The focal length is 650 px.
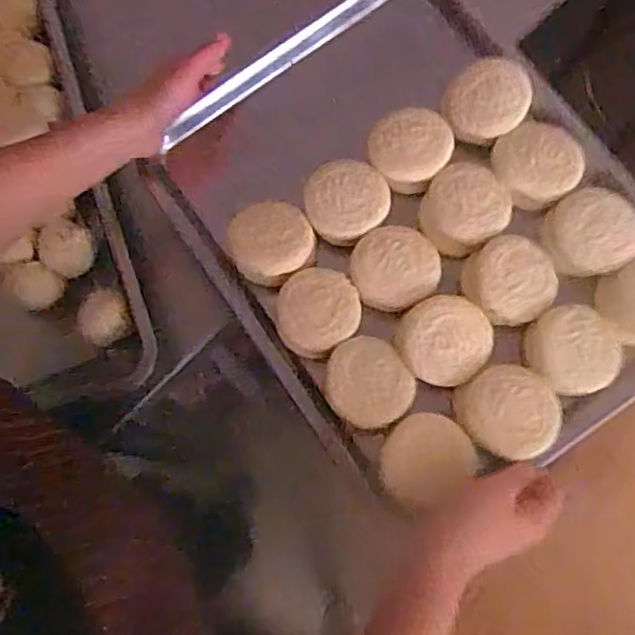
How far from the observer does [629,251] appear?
1.708ft

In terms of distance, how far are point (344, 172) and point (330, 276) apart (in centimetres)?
9.3

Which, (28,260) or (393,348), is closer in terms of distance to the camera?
(393,348)

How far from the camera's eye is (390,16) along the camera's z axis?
23.11 inches

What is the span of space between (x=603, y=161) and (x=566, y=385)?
204mm

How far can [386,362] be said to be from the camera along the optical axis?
0.520 meters

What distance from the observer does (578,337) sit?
19.59 inches

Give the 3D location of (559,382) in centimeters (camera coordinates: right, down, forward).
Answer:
(18.6, 5.0, 50.2)

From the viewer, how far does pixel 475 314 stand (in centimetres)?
50.2

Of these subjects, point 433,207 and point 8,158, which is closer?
point 8,158

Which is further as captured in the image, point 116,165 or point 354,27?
point 354,27

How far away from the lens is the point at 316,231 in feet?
1.816

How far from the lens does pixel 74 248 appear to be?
0.603 m

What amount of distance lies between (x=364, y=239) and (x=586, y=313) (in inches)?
7.20

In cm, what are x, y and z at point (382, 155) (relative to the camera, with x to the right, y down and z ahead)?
(5.5, -13.7, 55.0)

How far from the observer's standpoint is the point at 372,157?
552 millimetres

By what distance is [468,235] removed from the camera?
0.544m

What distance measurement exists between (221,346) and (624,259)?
356 millimetres

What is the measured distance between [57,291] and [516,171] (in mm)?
424

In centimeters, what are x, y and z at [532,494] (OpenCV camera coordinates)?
(15.4, 12.6, 46.8)

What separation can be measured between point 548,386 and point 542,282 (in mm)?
81
